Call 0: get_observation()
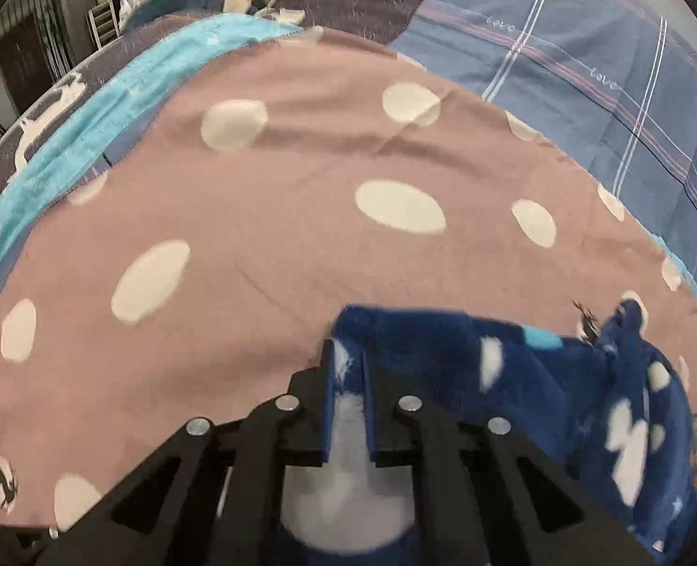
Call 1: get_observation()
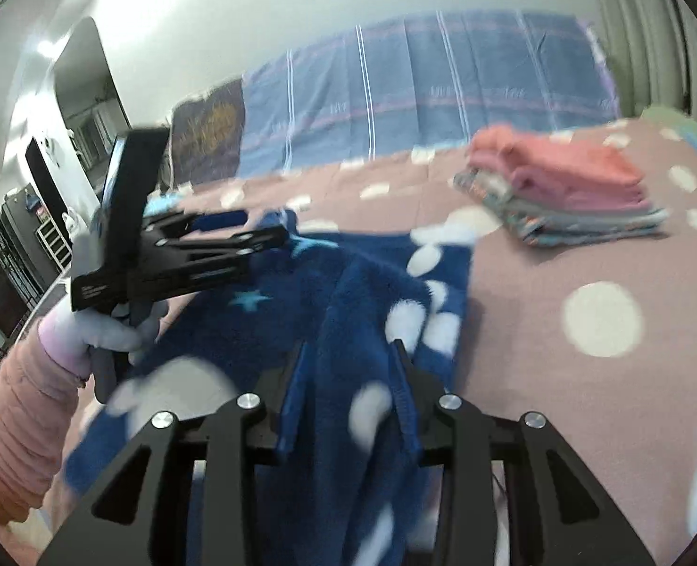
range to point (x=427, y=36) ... 709 millimetres
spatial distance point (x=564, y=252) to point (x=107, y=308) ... 363 millimetres
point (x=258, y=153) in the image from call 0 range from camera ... 240 millimetres
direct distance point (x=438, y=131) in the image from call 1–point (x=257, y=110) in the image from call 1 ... 735 millimetres
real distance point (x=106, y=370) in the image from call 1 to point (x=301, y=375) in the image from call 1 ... 178 millimetres
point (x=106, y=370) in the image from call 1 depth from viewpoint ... 153 millimetres
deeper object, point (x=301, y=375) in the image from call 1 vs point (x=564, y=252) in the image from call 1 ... point (x=564, y=252) in the image from call 1
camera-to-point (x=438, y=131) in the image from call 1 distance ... 762 millimetres
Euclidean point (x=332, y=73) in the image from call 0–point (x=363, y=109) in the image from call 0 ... 68 millimetres
